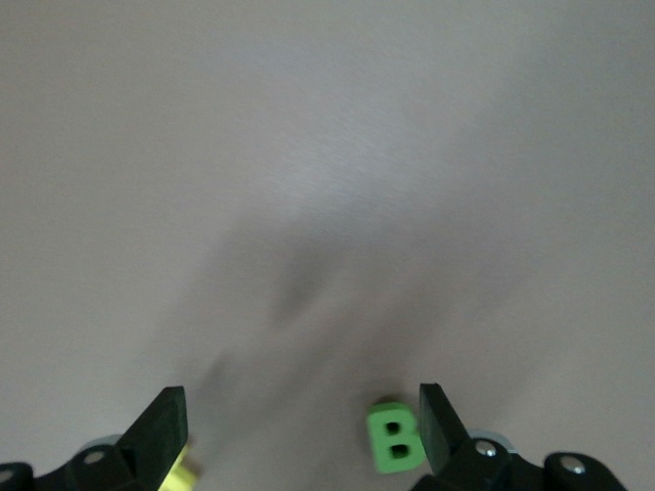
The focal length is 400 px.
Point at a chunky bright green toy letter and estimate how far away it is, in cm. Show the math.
Location: (396, 445)
Edge pixels: (386, 403), (402, 470)
Apparent size = sqrt((402 - 386)**2 + (470 - 403)**2) = 69 px
Real size ~ 3.3 cm
Depth = focal length * real size / apparent size = 400 * 3.3 / 69 = 19.1 cm
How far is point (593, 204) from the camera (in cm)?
18.9
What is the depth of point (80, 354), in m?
0.200
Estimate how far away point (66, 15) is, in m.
0.192
